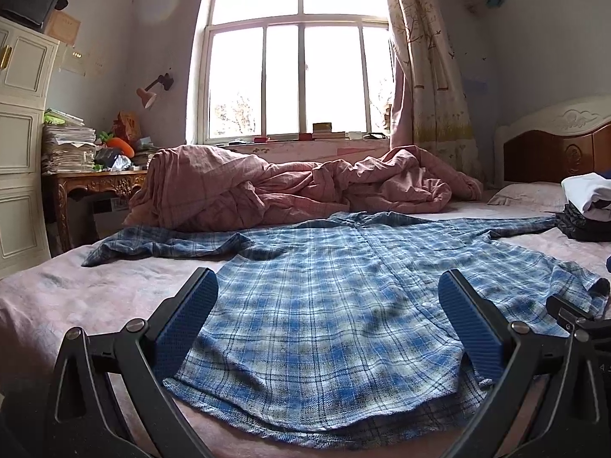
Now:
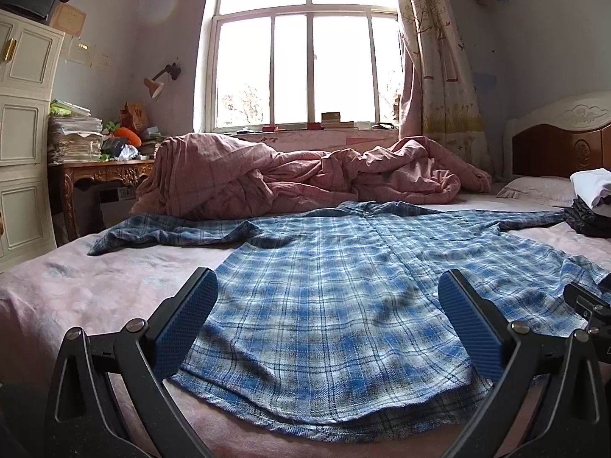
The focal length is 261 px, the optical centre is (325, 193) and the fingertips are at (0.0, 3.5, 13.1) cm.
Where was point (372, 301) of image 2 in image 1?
[362, 312]
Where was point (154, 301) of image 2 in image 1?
[149, 310]
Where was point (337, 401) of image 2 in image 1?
[327, 409]
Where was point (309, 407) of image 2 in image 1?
[300, 415]
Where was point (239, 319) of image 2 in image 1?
[231, 331]
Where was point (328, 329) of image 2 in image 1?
[318, 340]
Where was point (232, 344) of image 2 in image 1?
[225, 355]
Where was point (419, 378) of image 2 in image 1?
[407, 386]
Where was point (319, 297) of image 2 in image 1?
[309, 309]
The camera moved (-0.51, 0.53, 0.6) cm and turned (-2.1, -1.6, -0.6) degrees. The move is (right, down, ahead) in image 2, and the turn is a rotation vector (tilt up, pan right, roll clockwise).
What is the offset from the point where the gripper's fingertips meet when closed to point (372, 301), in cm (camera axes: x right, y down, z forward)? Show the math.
Same point in image 1: (362, 312)
Lens distortion: small
Without the rotation = (362, 312) rotated by (2.1, 1.6, 0.6) degrees = (368, 302)
Parallax in x = 368 − 372 = -4 px, too small to triangulate
Depth ≈ 28.1 cm
Right of the camera ≈ 5.5 cm
Down from the camera ≈ 12.4 cm
From the fingertips = (right, down, depth) − fingertips = (5.5, 12.4, 28.1) − (0.0, 3.5, 13.1) = (5.5, 8.9, 15.0) cm
Would closing now pinch that exact spot? no
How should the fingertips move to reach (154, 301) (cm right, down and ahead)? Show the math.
Same point in image 1: (149, 310)
Lens distortion: too large to triangulate
Depth ≈ 25.1 cm
Right of the camera ≈ -21.0 cm
Down from the camera ≈ 13.3 cm
From the fingertips = (right, down, depth) − fingertips = (-21.0, 13.3, 25.1) − (0.0, 3.5, 13.1) = (-21.0, 9.8, 12.0) cm
Would closing now pinch that exact spot? no
